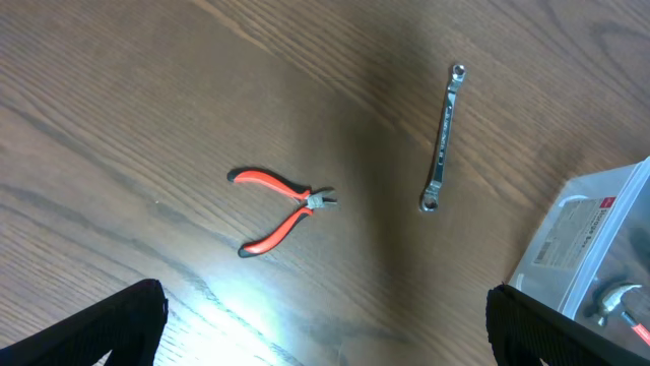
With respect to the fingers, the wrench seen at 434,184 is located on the right.
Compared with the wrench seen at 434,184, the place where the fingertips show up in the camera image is lower.
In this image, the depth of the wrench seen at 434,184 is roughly 35 cm.
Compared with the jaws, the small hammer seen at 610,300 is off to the right.
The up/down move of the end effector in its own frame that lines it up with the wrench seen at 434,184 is 8 cm down.
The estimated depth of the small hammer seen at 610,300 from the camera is 35 cm.
